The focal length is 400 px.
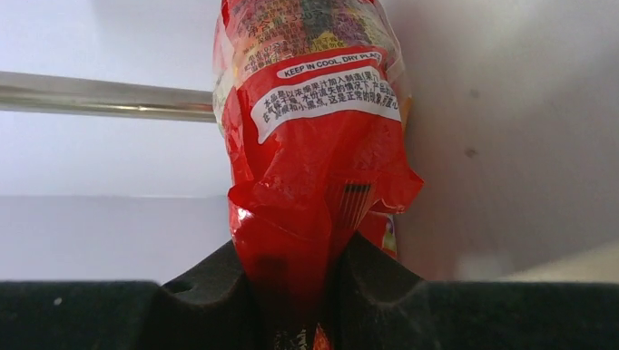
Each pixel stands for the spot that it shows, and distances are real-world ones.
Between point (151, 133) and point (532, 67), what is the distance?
52.2 centimetres

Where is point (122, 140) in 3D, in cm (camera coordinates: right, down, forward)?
(-27.0, -5.0, 56.2)

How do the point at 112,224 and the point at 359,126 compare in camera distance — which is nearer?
the point at 359,126

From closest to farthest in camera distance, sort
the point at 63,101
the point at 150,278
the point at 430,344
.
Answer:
1. the point at 430,344
2. the point at 63,101
3. the point at 150,278

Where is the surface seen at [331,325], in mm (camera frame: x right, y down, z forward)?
(6, 38, 101)

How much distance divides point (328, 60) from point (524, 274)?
8.7cm

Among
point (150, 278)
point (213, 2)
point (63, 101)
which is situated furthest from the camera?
point (150, 278)

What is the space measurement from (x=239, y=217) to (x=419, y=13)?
5.03 inches

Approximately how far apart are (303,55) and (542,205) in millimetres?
80

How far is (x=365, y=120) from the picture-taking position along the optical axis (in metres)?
0.098

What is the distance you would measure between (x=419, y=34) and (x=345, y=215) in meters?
0.105

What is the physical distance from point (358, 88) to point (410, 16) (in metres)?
0.092

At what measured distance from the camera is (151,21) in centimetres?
37.2

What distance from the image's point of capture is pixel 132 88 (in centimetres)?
29.1

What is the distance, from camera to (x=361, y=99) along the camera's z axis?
0.324 feet

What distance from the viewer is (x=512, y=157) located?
12.4cm

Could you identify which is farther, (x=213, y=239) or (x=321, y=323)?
(x=213, y=239)

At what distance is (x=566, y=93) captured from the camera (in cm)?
10.8

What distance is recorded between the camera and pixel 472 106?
0.455 feet

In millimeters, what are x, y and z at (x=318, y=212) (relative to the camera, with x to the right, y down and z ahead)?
(2, 8, 86)

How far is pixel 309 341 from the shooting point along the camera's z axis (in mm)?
101

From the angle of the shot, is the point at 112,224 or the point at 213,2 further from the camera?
the point at 112,224

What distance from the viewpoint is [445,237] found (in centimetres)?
15.0
